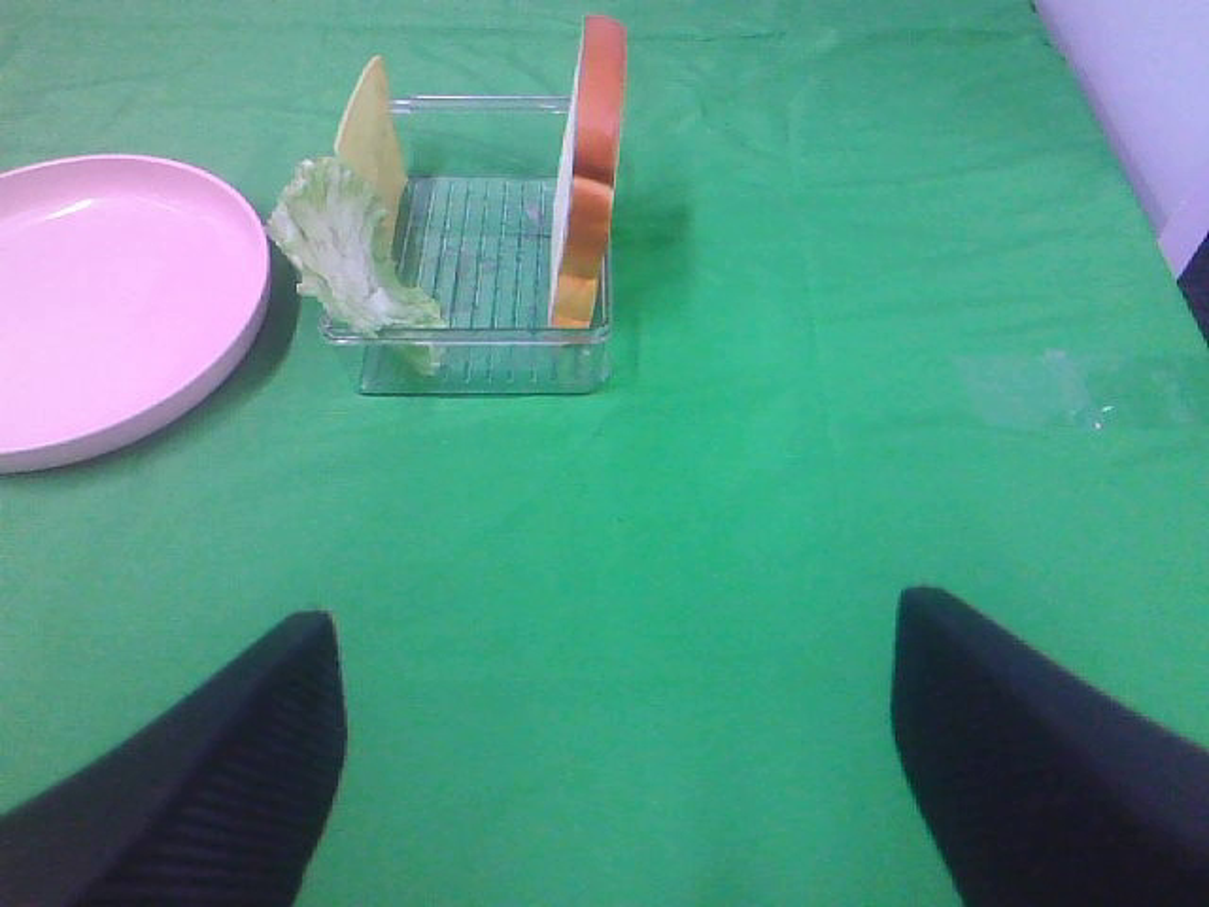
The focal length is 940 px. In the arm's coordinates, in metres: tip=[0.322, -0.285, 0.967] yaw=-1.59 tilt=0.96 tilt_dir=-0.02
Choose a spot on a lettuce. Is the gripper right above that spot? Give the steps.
Lettuce: at (350, 256)
Spot straight below the gripper: below the picture
Offset right in the picture: about -0.110 m
Offset up in the picture: about 0.267 m
Picture right, in the arm's axes = (cos(yaw), sin(yaw)) = (cos(-1.59), sin(-1.59)) = (-0.019, -1.000)
Picture up, in the arm's axes = (-sin(yaw), cos(yaw)) = (1.000, -0.019)
Move = offset right * picture right + offset up * picture up = -0.110 * (-0.019, -1.000) + 0.267 * (1.000, -0.019) = (0.269, 0.105) m
Goal = tip + move = (0.322, -0.285) + (0.269, 0.105) = (0.591, -0.180) m
Length of the move = sqrt(0.269^2 + 0.105^2) = 0.289 m
Lined up (within 0.02 m)? 0.289 >= 0.02, so no
